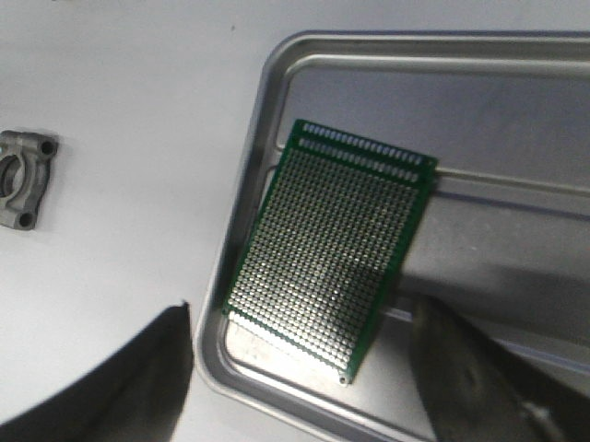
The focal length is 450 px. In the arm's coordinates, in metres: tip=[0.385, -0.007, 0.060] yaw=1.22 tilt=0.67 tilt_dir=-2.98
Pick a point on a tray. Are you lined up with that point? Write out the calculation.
Tray: pixel (494, 105)
Where the gripper would land if lowered straight down: (359, 325)
Offset right in the picture: about 0.054 m
Offset up in the picture: about 0.075 m
Picture right, in the arm's axes = (cos(yaw), sin(yaw)) = (cos(1.22), sin(1.22)) = (0.344, 0.939)
Picture up, in the arm's axes = (-sin(yaw), cos(yaw)) = (-0.939, 0.344)
Move = offset right * picture right + offset up * picture up = 0.054 * (0.344, 0.939) + 0.075 * (-0.939, 0.344) = (-0.052, 0.077) m
Goal = tip + move = (0.385, -0.007) + (-0.052, 0.077) = (0.333, 0.070) m
Length of the move = sqrt((-0.052)^2 + 0.077^2) = 0.093 m
Lined up (within 0.02 m)? 0.093 >= 0.02, so no
